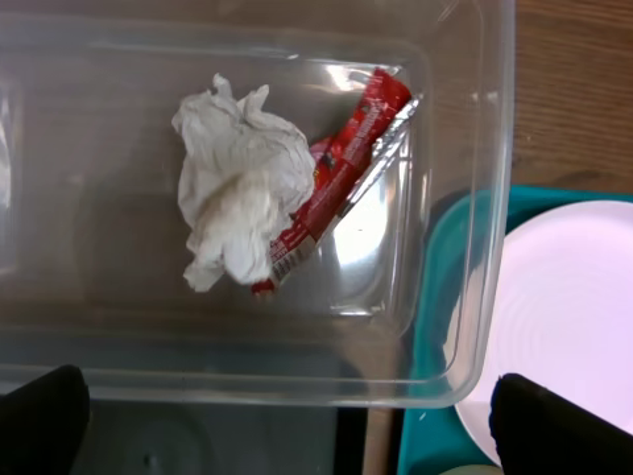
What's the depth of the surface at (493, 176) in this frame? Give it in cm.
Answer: 18 cm
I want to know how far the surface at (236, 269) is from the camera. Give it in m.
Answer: 0.24 m
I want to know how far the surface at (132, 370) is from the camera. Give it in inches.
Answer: 11 in
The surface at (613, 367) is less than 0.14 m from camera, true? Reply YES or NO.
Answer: NO
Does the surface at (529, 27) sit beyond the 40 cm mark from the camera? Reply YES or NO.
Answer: NO
